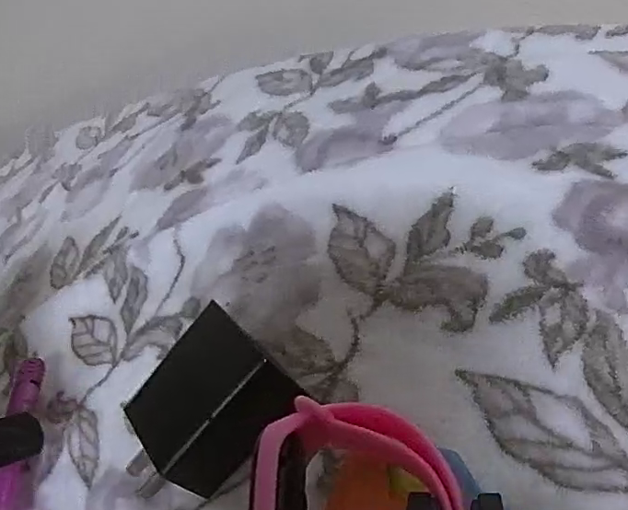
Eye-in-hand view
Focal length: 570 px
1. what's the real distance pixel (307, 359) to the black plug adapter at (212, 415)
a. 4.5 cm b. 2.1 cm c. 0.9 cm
a. 4.5 cm
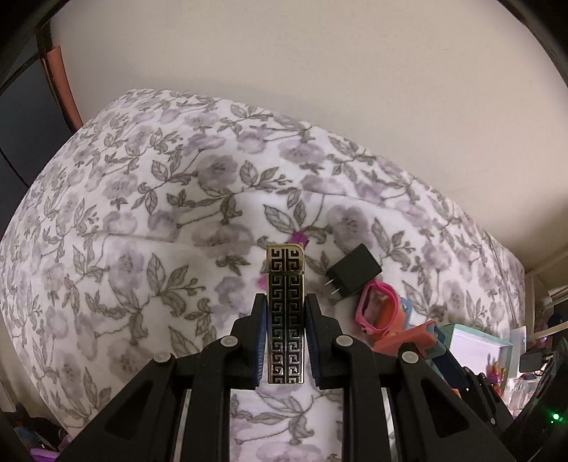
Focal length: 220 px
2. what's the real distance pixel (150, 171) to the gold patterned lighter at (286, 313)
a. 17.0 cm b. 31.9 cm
b. 31.9 cm
